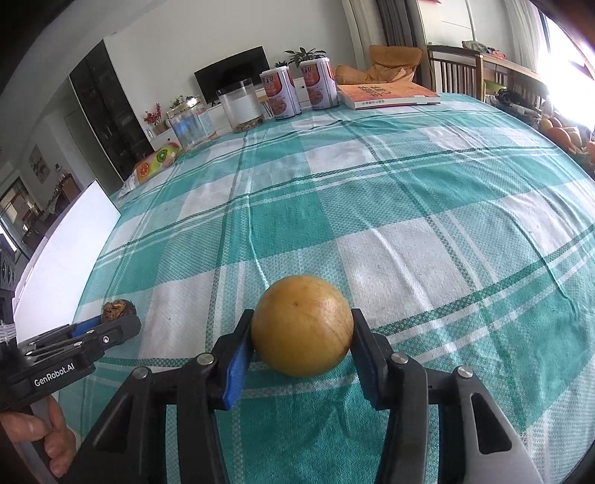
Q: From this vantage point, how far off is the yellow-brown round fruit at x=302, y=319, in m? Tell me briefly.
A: The camera is 0.085 m from the yellow-brown round fruit at x=302, y=319.
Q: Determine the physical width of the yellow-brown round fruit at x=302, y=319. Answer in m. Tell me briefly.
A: The yellow-brown round fruit at x=302, y=319: about 0.043 m.
